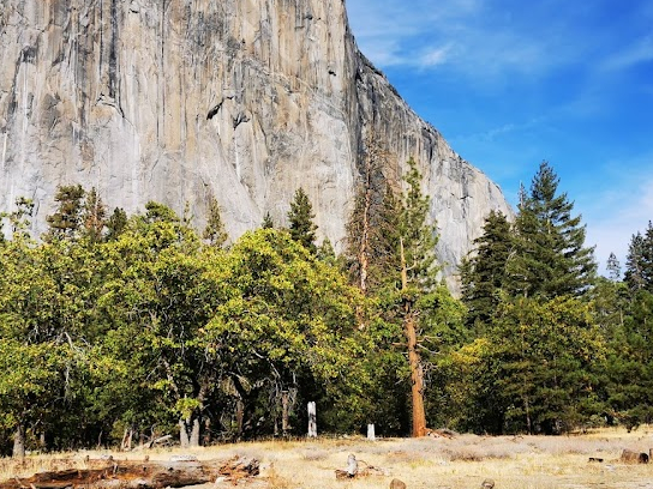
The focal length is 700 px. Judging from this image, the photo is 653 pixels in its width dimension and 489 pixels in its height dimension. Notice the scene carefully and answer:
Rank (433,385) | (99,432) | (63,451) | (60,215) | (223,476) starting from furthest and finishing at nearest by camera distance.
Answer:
(60,215)
(433,385)
(99,432)
(63,451)
(223,476)

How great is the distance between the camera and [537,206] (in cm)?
6309

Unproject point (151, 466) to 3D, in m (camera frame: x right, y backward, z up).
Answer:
(-4.46, -17.97, -5.70)

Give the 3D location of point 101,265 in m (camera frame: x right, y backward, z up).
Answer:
(-9.67, -30.28, -0.92)

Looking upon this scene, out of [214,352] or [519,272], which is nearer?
[214,352]

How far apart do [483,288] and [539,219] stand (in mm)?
10101

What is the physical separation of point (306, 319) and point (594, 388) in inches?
860

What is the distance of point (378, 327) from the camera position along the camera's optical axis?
35769 mm

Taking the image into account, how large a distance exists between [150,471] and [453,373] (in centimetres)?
2797

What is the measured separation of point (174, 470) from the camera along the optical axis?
57.7ft

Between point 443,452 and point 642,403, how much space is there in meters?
20.7

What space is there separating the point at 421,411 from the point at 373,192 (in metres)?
27.8

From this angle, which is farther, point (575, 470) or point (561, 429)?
point (561, 429)

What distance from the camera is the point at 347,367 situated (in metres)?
32.9

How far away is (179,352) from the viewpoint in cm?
3055

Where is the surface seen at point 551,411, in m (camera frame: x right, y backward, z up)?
(11.42, -35.36, -8.51)

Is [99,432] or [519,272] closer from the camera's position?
[99,432]

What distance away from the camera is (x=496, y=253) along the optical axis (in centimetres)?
5694

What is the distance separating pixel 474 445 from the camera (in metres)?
27.1

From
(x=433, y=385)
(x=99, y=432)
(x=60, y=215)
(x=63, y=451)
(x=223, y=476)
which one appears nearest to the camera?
(x=223, y=476)

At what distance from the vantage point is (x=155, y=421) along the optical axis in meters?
32.3

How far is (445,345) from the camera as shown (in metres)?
41.8

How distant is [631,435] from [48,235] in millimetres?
31369
